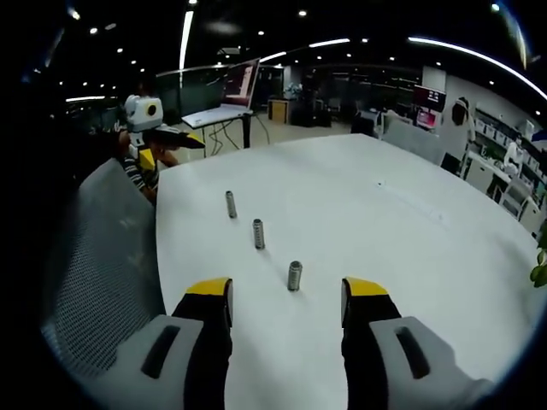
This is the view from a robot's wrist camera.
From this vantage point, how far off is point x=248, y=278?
It's about 0.246 meters away.
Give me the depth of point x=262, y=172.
Maybe 0.546 meters.
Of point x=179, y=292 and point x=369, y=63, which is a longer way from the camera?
Point x=369, y=63 is the more distant one.
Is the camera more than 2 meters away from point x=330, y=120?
Yes
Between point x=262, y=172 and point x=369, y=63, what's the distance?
Estimated: 4.958 meters.
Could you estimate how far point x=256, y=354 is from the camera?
0.151 meters from the camera.
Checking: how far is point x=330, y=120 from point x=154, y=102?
5.026 meters
